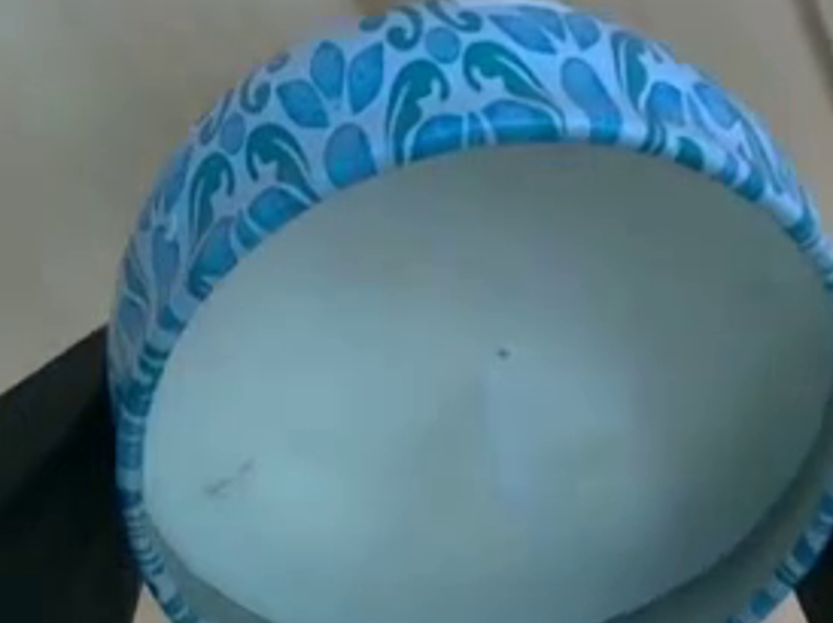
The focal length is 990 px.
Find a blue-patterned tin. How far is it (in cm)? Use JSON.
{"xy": [494, 366], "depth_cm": 8.5}
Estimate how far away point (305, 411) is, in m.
0.085
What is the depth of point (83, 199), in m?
0.127
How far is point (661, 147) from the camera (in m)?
0.069
